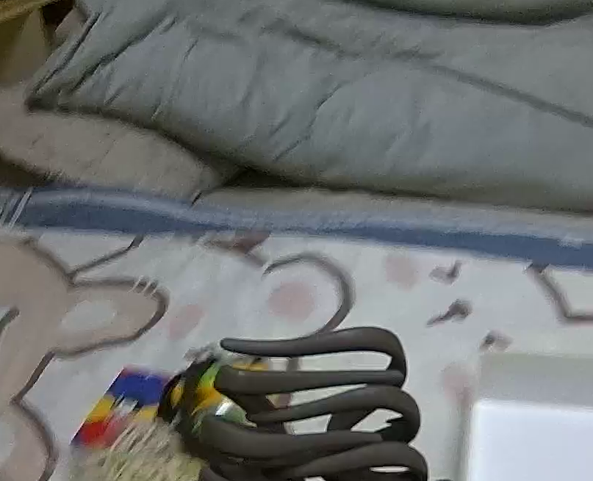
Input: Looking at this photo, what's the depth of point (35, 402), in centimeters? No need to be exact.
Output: 44
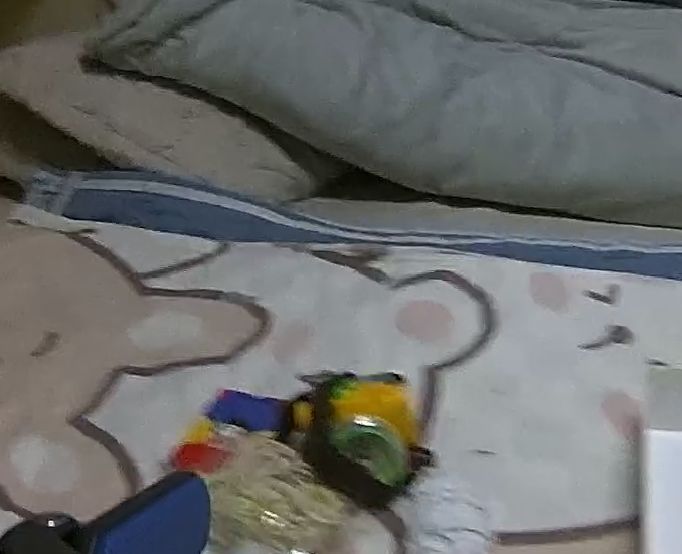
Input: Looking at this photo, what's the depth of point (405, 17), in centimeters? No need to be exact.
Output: 85
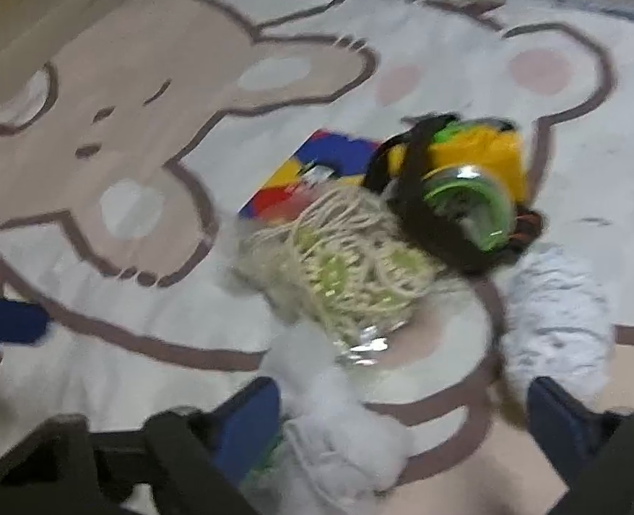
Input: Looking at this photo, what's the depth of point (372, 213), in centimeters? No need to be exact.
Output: 27
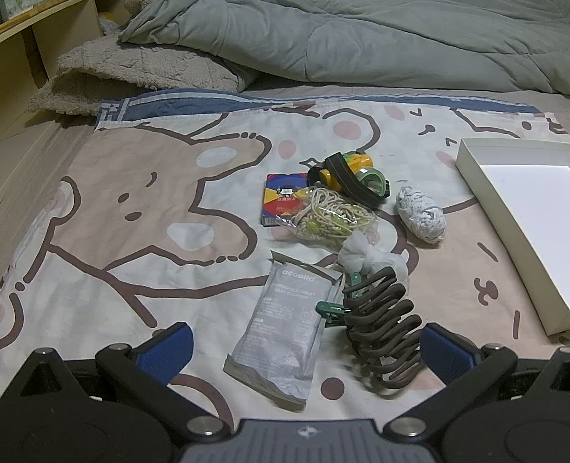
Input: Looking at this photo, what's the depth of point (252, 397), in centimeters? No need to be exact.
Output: 27
